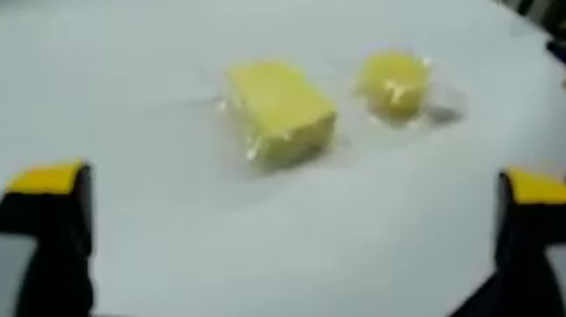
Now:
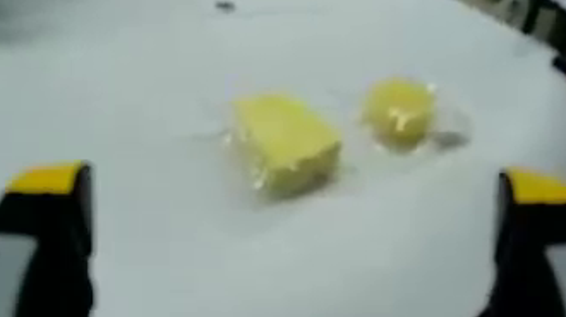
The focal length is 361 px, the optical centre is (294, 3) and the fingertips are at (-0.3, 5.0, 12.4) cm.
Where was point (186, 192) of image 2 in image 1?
[178, 161]
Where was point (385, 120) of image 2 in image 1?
[380, 92]
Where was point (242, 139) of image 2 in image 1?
[237, 106]
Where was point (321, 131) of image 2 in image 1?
[317, 101]
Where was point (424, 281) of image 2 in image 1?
[417, 259]
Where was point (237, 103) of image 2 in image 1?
[233, 71]
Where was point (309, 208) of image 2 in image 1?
[303, 179]
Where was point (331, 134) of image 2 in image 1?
[327, 104]
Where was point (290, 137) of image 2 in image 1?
[285, 107]
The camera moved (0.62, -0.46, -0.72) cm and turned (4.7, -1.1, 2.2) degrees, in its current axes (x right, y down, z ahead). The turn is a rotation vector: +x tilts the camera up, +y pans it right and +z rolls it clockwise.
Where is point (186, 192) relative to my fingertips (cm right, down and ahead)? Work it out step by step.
Same point in image 1: (178, 161)
Lens distortion: too large to triangulate
Depth by eye: about 25.7 cm
Right of the camera: about -8.9 cm
Down from the camera: about 15.5 cm
From the fingertips = (right, down, depth) - fingertips = (-8.9, 15.5, 25.7) - (-0.3, 5.0, 12.4) = (-8.6, 10.5, 13.3) cm
Is that point where the fingertips would close? no
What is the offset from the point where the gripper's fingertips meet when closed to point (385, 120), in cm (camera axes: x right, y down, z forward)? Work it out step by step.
Same point in image 1: (380, 92)
Lens distortion: too large to triangulate
Depth by eye: about 35.4 cm
Right of the camera: about 9.5 cm
Down from the camera: about 12.3 cm
From the fingertips = (right, down, depth) - fingertips = (9.5, 12.3, 35.4) - (-0.3, 5.0, 12.4) = (9.8, 7.3, 23.0) cm
Is that point where the fingertips would close? no
